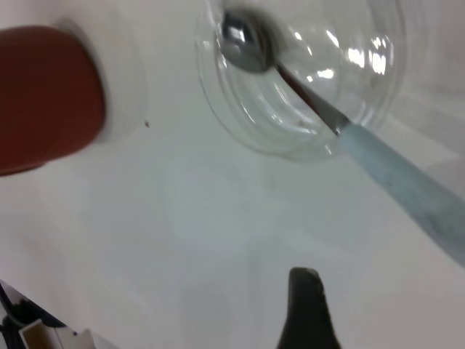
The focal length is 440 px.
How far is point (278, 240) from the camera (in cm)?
23.2
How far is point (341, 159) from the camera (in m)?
0.186
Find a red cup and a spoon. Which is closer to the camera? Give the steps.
Red cup: pixel (52, 101), depth ≈ 27.7 cm
Spoon: pixel (248, 43), depth ≈ 19.2 cm
Depths: 19.2 < 27.7
Answer: spoon
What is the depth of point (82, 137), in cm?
30.5
